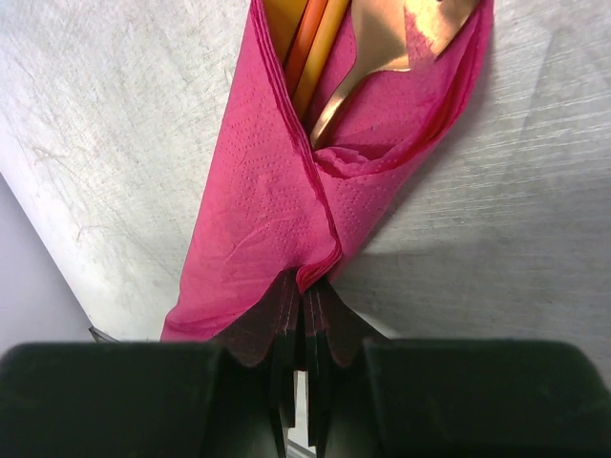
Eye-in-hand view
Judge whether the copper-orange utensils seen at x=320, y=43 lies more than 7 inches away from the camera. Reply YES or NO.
NO.
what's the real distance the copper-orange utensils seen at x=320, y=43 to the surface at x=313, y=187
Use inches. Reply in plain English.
1.5 inches or so.
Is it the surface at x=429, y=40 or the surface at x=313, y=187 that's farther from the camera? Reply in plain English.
It's the surface at x=313, y=187.
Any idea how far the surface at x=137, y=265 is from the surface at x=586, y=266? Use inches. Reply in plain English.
About 12.1 inches apart.
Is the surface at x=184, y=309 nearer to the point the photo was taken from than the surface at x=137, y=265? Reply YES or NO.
YES.
